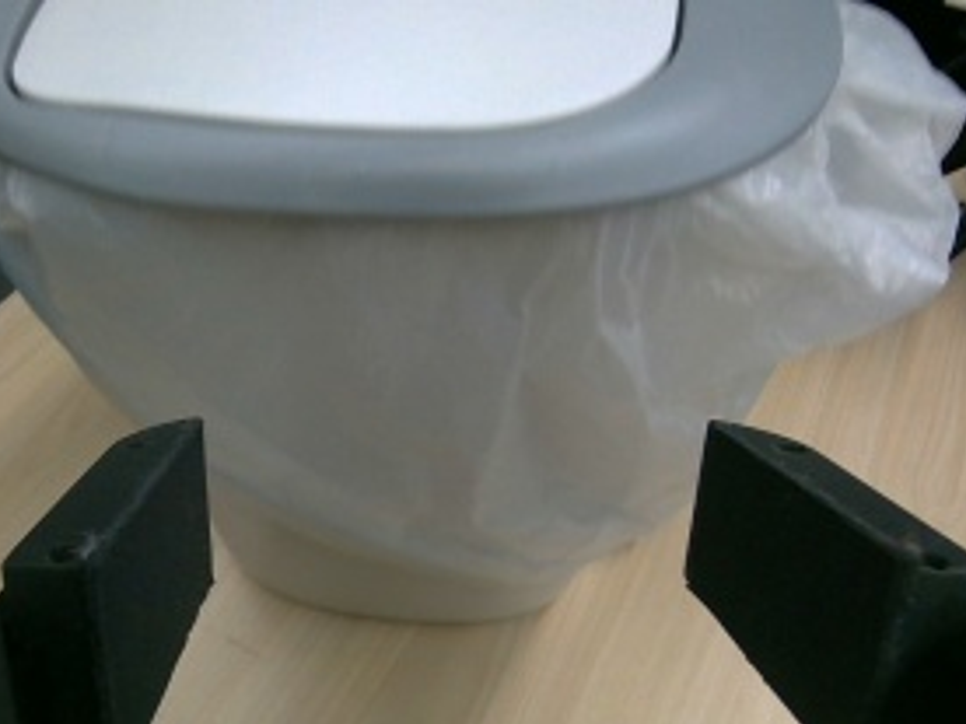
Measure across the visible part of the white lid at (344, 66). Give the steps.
Real size ≈ 13.6 cm
Edges: (15, 66), (663, 66)
Apparent size = 663 − 15 = 648 px
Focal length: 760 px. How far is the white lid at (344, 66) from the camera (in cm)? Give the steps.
Distance = focal length × real size ÷ apparent size = 760 × 13.6 ÷ 648 = 16.0 cm
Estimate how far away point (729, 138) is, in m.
0.14
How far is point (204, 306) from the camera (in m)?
0.17
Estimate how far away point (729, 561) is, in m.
0.10
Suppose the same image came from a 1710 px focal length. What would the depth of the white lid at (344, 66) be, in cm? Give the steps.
Distance = focal length × real size ÷ apparent size = 1710 × 13.6 ÷ 648 = 35.9 cm
